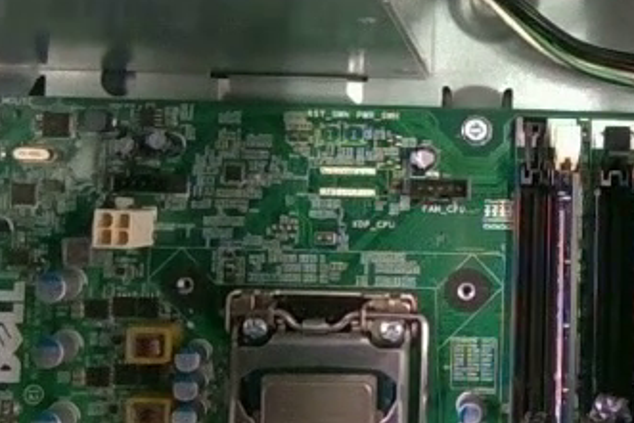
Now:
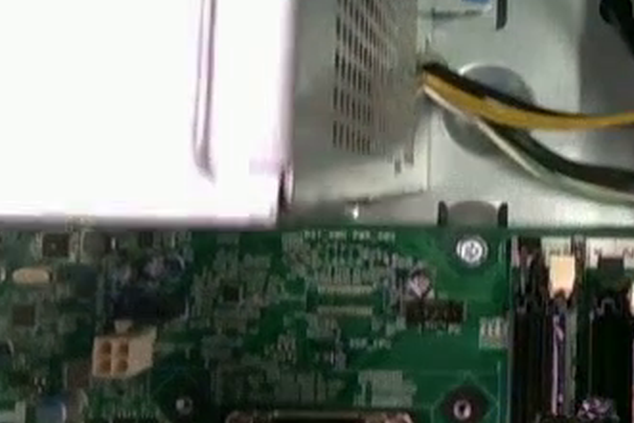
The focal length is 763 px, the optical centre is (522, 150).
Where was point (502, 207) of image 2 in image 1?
[507, 92]
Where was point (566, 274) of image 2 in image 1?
[572, 142]
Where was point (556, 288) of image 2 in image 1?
[562, 158]
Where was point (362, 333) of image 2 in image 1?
[366, 214]
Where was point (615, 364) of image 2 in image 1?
[622, 241]
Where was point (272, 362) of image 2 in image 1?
[274, 242]
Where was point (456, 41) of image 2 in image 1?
out of view
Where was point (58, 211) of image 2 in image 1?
out of view
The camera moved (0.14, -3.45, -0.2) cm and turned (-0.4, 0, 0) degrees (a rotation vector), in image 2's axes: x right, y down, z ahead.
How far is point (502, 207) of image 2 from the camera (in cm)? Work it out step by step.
Match in image 1: (507, 92)
Lens distortion: small
Corrected for the turn = (507, 92) rotated by (0.4, 0, 0) degrees = (507, 87)
Disparity in y = 87 - 207 = -120 px
Pixels from centre = 87 - 150 = -63 px
Depth = (focal length · move down - pixels from centre · move ahead) / disparity = (763 · (-3.45) - (-63) · (-0.2)) / (-120) = (-2632.35 - 12.6) / (-120) = -2644.95 / (-120) = 22.0 cm
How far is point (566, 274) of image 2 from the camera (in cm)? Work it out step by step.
Match in image 1: (572, 142)
Lens distortion: small
Corrected for the turn = (572, 142) rotated by (0.4, 0, 0) degrees = (572, 137)
Disparity in y = 137 - 274 = -137 px
Pixels from centre = 137 - 150 = -13 px
Depth = (focal length · move down - pixels from centre · move ahead) / disparity = (763 · (-3.45) - (-13) · (-0.2)) / (-137) = (-2632.35 - 2.6) / (-137) = -2634.95 / (-137) = 19.2 cm
